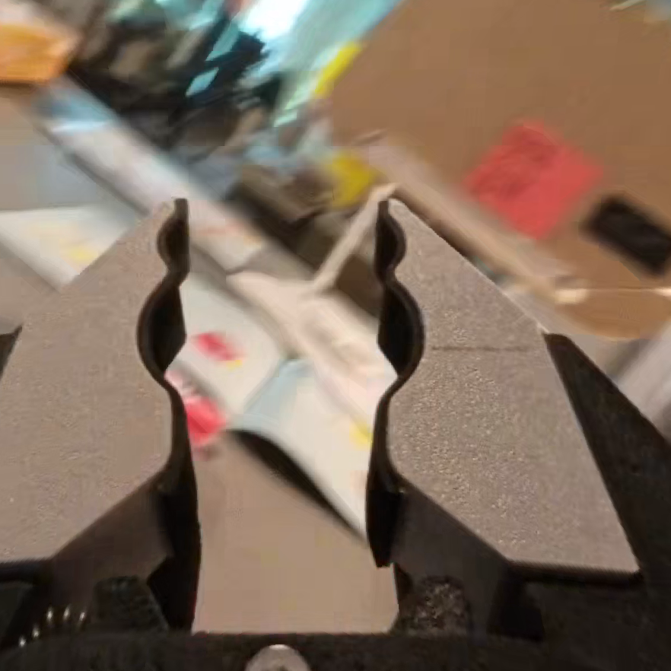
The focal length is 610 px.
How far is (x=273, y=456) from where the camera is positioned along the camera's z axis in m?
0.354

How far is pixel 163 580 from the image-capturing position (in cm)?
23.2

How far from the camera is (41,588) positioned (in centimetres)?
6.4

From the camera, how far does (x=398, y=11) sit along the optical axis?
531 mm

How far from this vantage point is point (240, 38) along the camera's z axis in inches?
153.99

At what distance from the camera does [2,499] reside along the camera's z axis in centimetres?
6.9
